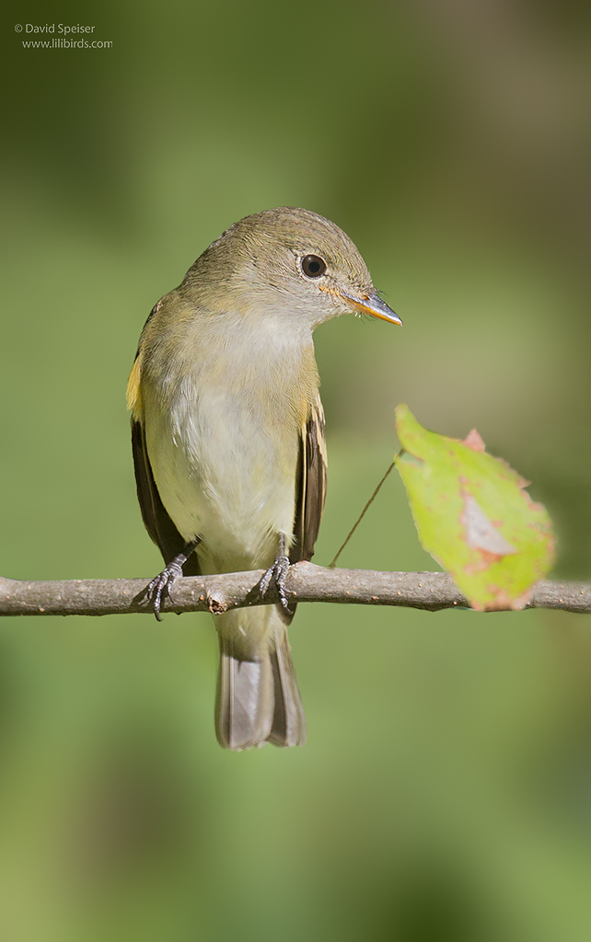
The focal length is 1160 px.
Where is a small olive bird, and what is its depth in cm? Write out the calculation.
Position in the image: (244, 440)
Edges: (229, 745), (255, 213)
Apparent size = √((255 - 229)² + (745 - 213)²) = 533 px
Real size ≈ 12.3 cm
Distance from the camera = focal length × real size / apparent size = 1160 × 12.3 / 533 = 26.8 cm
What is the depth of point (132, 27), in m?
0.302
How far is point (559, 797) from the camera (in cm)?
29.1
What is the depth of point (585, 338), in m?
0.293
